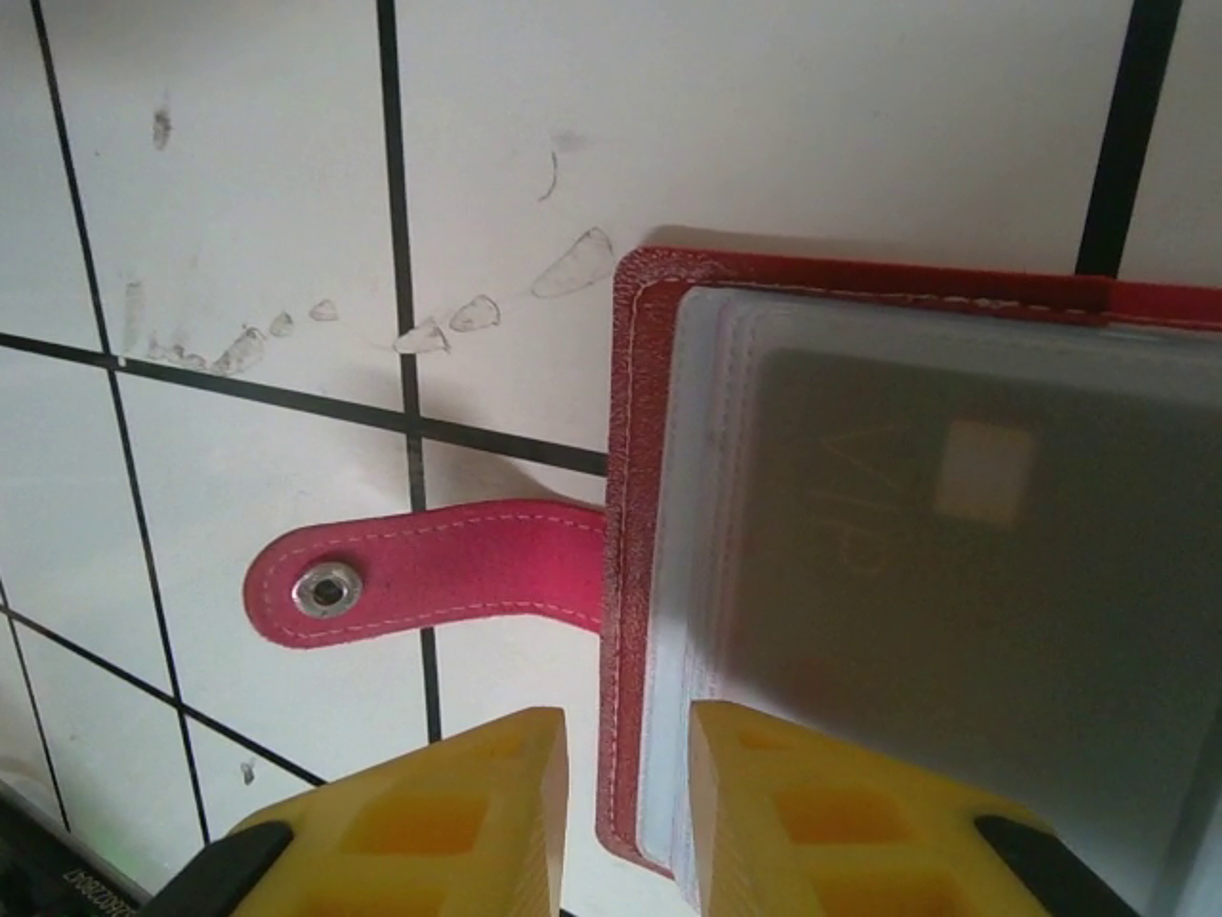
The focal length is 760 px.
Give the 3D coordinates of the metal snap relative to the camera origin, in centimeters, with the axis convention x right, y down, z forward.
(-4.4, 2.0, 12.0)
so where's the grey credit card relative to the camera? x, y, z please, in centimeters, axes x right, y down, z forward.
(3.8, 0.5, 8.2)
